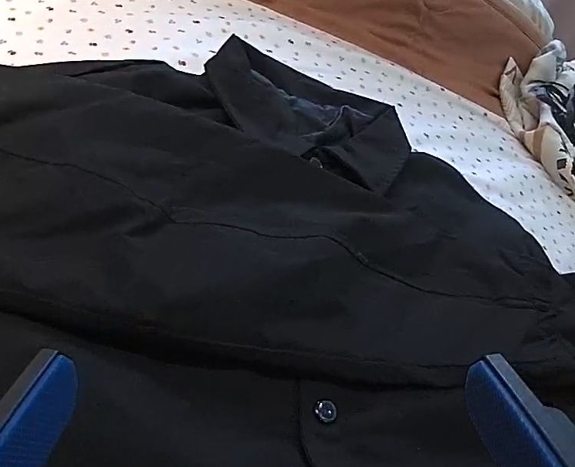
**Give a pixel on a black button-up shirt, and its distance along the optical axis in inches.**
(194, 285), 9 inches

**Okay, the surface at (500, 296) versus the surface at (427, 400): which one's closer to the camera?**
the surface at (427, 400)

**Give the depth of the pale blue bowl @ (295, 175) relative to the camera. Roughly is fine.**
The camera can't see the pale blue bowl from here.

